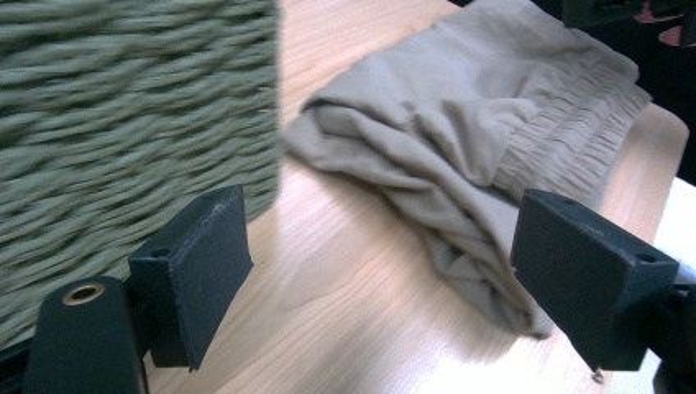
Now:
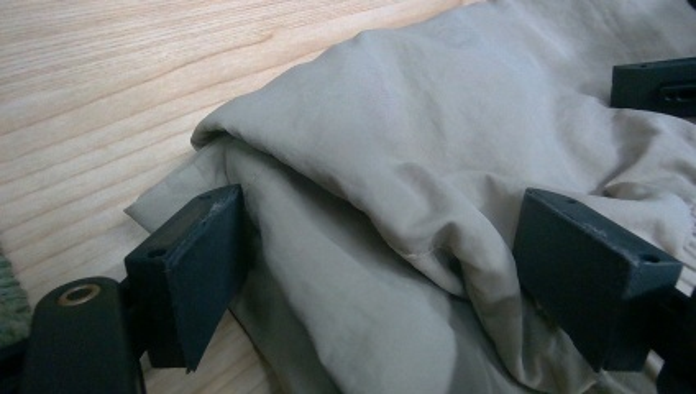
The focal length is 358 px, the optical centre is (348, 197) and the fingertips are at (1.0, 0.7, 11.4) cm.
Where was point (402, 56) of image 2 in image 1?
[389, 62]
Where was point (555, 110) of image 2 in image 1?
[473, 78]
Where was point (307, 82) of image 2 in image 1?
[349, 78]
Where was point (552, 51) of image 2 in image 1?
[474, 47]
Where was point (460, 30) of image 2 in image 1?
[416, 45]
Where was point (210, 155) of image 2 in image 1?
[309, 114]
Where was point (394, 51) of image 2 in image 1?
[384, 60]
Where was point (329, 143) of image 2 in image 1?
[366, 97]
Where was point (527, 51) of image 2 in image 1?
[459, 50]
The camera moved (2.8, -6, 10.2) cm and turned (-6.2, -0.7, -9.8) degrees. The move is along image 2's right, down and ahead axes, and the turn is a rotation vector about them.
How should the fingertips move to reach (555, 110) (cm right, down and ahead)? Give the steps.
Same point in image 1: (473, 78)
Lens distortion: small
With the camera's turn undone = (473, 78) rotated by (6.2, 0.7, 9.8) degrees = (506, 58)
Parallax in y = 58 − 110 = -52 px
Pixels from centre = 58 − 197 = -139 px
Depth = (focal length × move down − pixels from centre × move ahead) / parallax = (358 × (-6) − (-139) × 10.2) / (-52) = (-2148 − (-1417.8)) / (-52) = -730.2 / (-52) = 14.0 cm
Right of the camera = (x − centre x) × depth / focal length = (555 − 348) × 14.0 / 358 = 8.1 cm
Down from the camera = (y − centre y) × depth / focal length = (110 − 197) × 14.0 / 358 = -3.4 cm
Offset = (right, down, depth) − fingertips = (8.1, -3.4, 14.0) − (1.0, 0.7, 11.4) = (7.1, -4.1, 2.6) cm
Between the fingers? no
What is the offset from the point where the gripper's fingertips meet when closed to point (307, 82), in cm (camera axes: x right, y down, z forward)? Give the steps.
Same point in image 1: (349, 78)
Lens distortion: small
With the camera's turn undone = (349, 78) rotated by (6.2, 0.7, 9.8) degrees = (378, 36)
Parallax in x = 378 − 307 = 71 px
Pixels from centre = 378 − 348 = 30 px
Depth = (focal length × move right − pixels from centre × move ahead) / parallax = (358 × 2.8 − 30 × 10.2) / 71 = (1002.4 − 306) / 71 = 696.4 / 71 = 9.8 cm
Right of the camera = (x − centre x) × depth / focal length = (307 − 348) × 9.8 / 358 = -1.1 cm
Down from the camera = (y − centre y) × depth / focal length = (82 − 197) × 9.8 / 358 = -3.1 cm
Offset = (right, down, depth) − fingertips = (-1.1, -3.1, 9.8) − (1.0, 0.7, 11.4) = (-2.1, -3.8, -1.6) cm
Between the fingers? no
